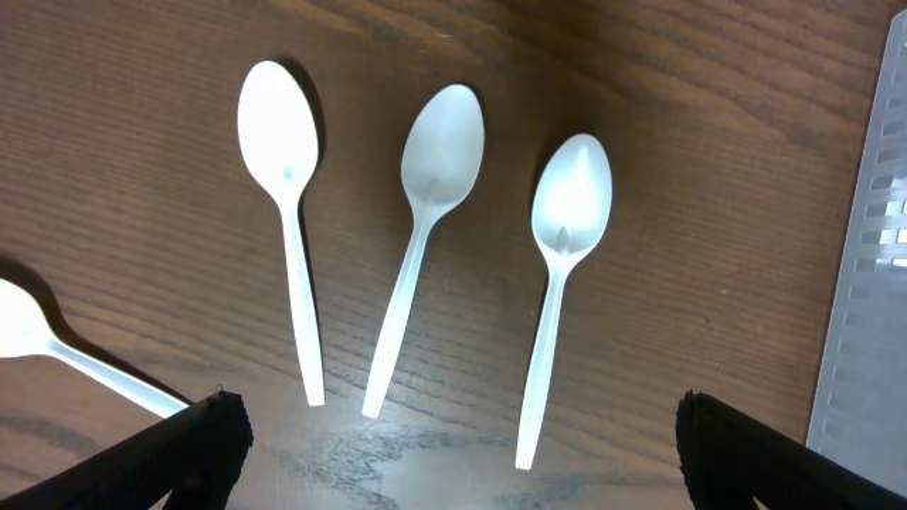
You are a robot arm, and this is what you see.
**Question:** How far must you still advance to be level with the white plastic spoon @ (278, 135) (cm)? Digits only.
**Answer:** 15.4

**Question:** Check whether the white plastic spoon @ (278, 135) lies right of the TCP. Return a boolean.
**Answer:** False

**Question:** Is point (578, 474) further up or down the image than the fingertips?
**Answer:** Down

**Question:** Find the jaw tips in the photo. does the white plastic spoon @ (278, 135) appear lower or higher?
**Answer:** Higher

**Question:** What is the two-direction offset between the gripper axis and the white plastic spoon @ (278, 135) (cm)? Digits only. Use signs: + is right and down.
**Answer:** -8.6, -2.7

